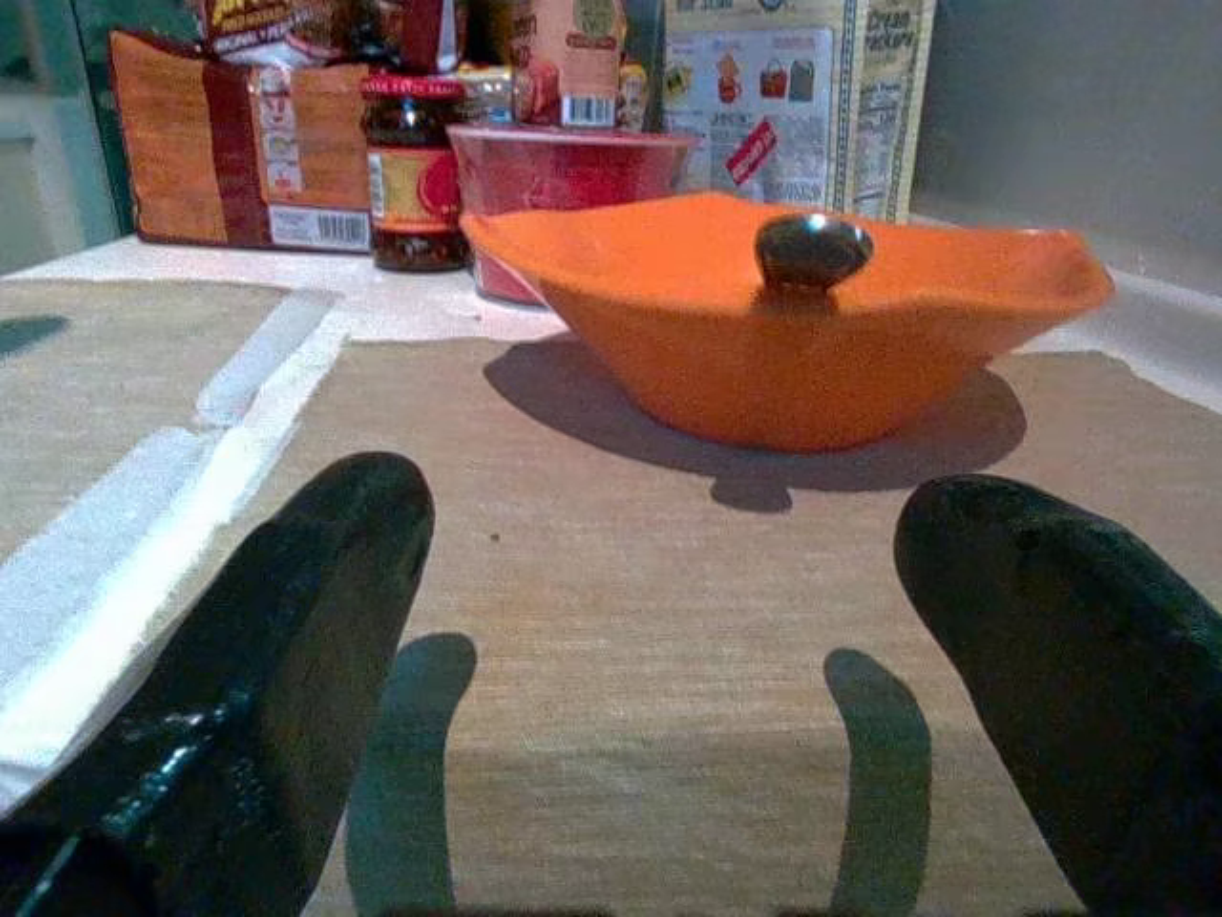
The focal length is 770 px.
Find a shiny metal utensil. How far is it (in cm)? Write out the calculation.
Position in the image: (804, 249)
Edges: (757, 252), (871, 252)
Apparent span = 871 - 757 = 114 px
Real span ≈ 2.0 cm
Depth = focal length * real span / apparent span = 770 * 2.0 / 114 = 13.5 cm
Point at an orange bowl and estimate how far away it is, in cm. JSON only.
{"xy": [739, 362], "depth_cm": 18.3}
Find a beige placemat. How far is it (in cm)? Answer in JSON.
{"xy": [715, 717], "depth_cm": 13.2}
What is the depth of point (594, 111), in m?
0.418
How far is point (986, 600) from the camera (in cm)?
8.7
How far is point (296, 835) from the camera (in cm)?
6.7
